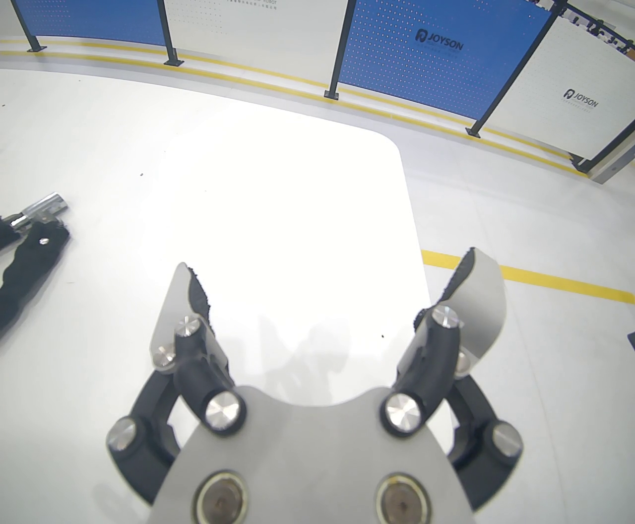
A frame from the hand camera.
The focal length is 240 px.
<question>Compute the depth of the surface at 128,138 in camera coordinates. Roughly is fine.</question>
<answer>31 cm</answer>
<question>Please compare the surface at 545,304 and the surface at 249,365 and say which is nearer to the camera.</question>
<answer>the surface at 249,365</answer>
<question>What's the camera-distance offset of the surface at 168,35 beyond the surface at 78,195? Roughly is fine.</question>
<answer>157 cm</answer>
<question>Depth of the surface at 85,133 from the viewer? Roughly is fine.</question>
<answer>30 cm</answer>
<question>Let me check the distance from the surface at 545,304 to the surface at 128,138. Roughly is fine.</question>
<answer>174 cm</answer>
